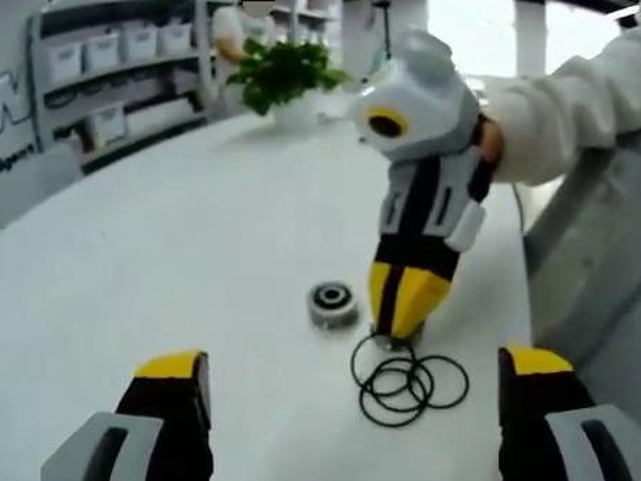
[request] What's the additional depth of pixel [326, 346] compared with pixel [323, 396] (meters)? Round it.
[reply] Around 0.04 m
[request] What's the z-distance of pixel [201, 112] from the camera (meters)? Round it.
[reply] Around 2.33 m
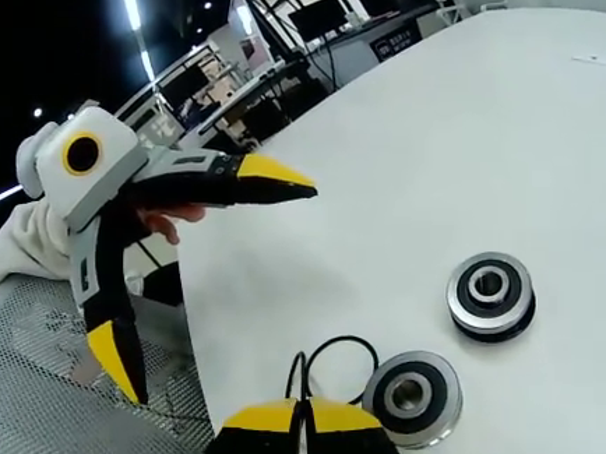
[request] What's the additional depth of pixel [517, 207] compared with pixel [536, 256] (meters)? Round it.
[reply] Around 0.03 m
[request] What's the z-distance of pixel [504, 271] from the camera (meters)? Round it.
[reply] Around 0.11 m
